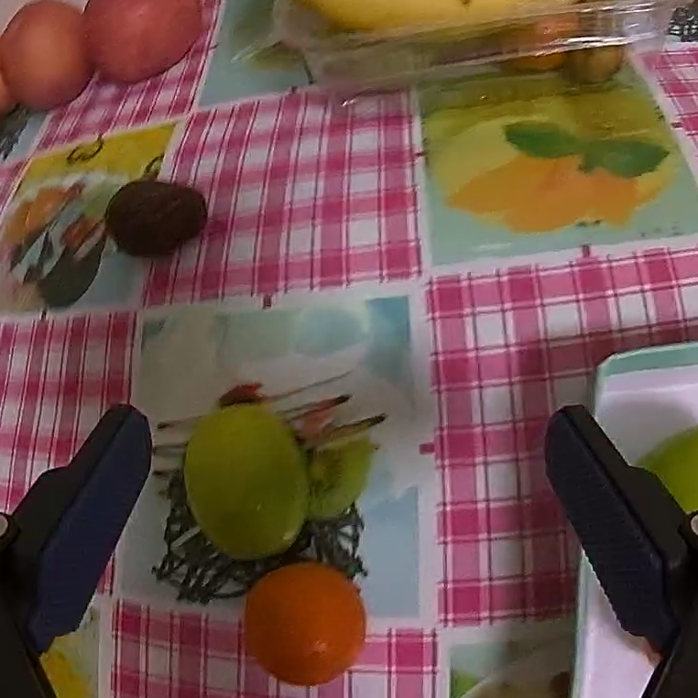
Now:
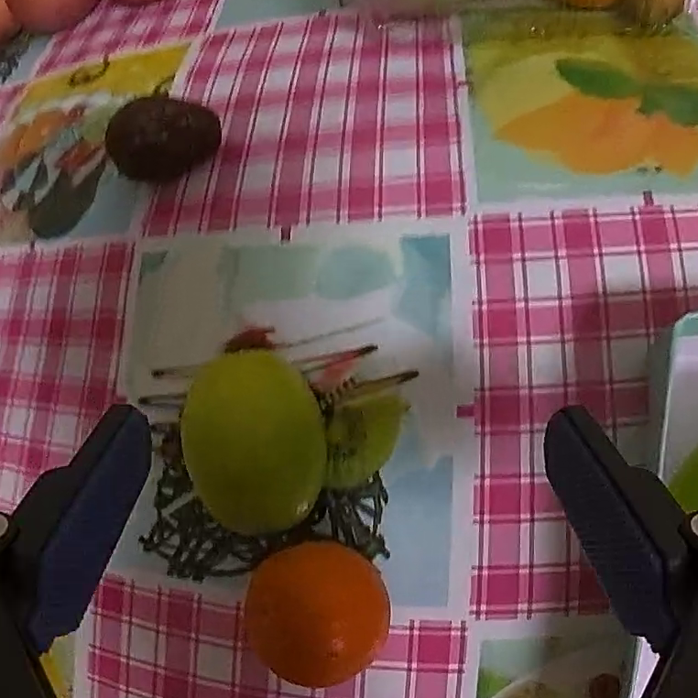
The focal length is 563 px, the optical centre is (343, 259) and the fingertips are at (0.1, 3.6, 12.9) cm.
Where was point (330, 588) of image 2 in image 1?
[315, 601]
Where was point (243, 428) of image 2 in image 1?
[236, 469]
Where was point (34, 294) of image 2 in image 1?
[48, 358]
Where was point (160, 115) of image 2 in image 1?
[153, 198]
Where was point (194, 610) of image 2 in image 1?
[202, 629]
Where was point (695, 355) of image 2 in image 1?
[627, 390]
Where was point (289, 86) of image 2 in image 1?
[265, 163]
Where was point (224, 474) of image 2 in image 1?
[222, 509]
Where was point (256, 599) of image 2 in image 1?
[253, 614]
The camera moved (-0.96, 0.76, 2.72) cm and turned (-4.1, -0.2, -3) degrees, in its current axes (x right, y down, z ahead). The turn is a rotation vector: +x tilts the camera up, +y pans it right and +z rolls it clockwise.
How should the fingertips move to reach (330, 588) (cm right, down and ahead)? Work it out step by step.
Same point in image 1: (315, 601)
Lens distortion: too large to triangulate
Depth ~ 11.3 cm
Right of the camera ~ -0.3 cm
Down from the camera ~ 7.5 cm
Offset = (right, down, depth) - fingertips = (-0.3, 7.5, 11.3) - (0.1, 3.6, 12.9) = (-0.4, 3.9, -1.6) cm
Would the fingertips close on that exact spot? no
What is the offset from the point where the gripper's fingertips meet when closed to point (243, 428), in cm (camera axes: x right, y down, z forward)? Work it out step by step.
Same point in image 1: (236, 469)
Lens distortion: too large to triangulate
Depth ~ 13.2 cm
Right of the camera ~ -2.5 cm
Down from the camera ~ 4.1 cm
Offset = (right, down, depth) - fingertips = (-2.5, 4.1, 13.2) - (0.1, 3.6, 12.9) = (-2.6, 0.5, 0.3) cm
Would the fingertips close on that exact spot? maybe
